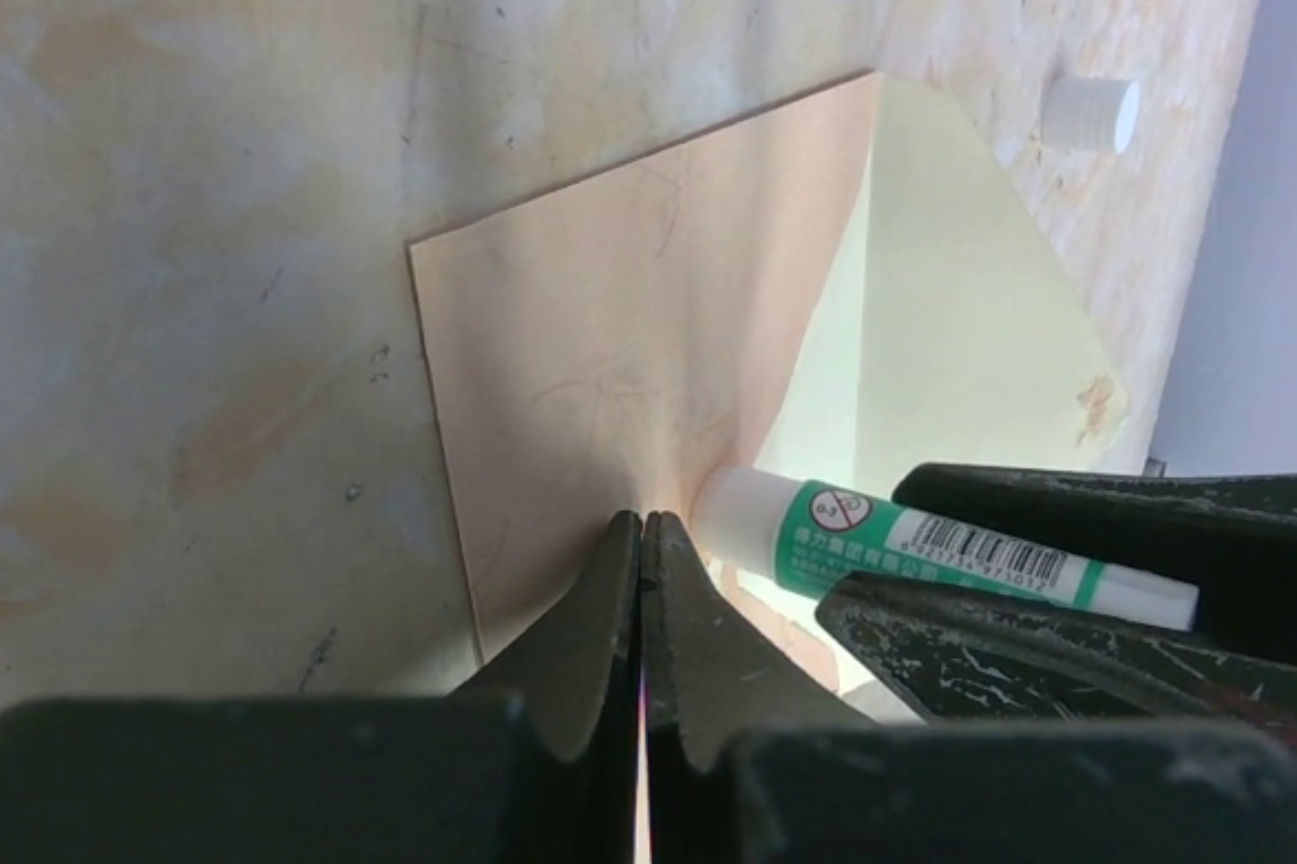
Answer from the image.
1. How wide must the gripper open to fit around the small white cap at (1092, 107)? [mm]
24 mm
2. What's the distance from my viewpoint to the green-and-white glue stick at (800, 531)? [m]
0.154 m
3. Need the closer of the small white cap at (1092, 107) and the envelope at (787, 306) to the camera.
The envelope
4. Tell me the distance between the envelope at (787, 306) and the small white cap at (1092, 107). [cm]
14.3 cm
